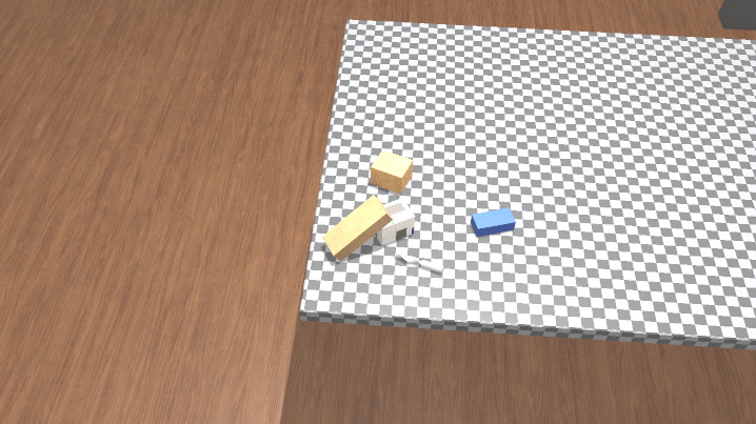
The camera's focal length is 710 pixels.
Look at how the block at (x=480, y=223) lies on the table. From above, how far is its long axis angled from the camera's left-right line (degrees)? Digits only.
14
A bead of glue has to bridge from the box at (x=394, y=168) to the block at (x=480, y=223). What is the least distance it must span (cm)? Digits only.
13.8
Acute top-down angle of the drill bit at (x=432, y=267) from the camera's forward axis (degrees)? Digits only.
69
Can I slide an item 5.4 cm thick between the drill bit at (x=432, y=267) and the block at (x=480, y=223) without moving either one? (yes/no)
yes
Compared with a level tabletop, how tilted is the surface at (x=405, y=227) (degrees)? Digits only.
90
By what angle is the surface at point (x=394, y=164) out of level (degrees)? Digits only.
0
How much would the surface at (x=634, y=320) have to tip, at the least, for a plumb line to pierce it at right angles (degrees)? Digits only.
0
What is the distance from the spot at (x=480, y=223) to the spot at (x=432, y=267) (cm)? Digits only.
12.4
